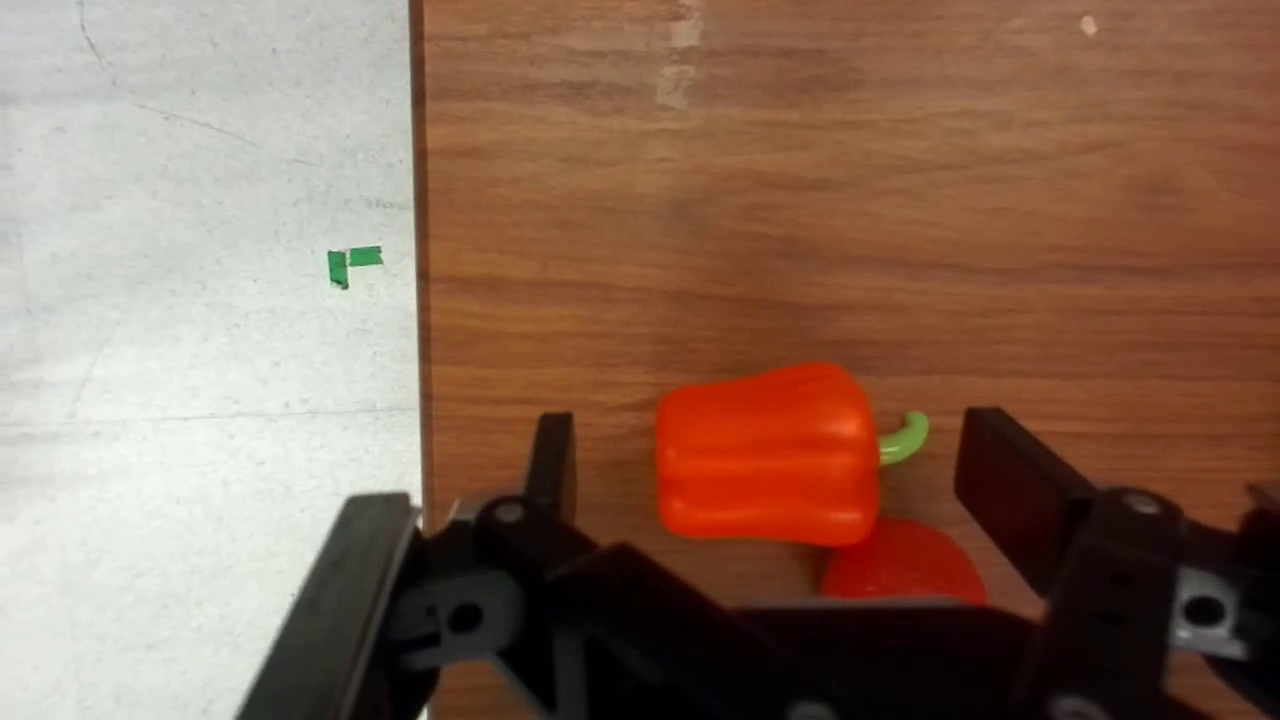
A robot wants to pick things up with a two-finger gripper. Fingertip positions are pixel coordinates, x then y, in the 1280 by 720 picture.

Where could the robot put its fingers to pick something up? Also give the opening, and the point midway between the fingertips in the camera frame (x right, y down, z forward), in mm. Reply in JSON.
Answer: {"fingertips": [[618, 439], [889, 437]], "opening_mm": 78, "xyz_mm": [33, 22, 210]}

